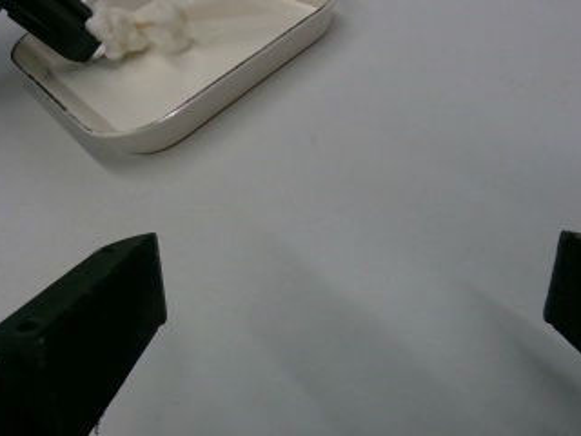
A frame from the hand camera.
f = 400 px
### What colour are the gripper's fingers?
Black

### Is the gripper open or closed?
The gripper is open, with a wide gap between its fingers.

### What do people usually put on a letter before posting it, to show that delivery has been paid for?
A postage stamp

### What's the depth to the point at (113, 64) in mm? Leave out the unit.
233

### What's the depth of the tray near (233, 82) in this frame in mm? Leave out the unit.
179

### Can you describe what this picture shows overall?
A pale, smooth surface fills most of the view, with two dark gripper fingers reaching in from the left and right edges. At the top left is a shallow cream tray with a dark rim, holding some fluffy white clumps. A black object reaches over the tray from the corner.

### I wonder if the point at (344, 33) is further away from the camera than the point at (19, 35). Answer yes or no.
No

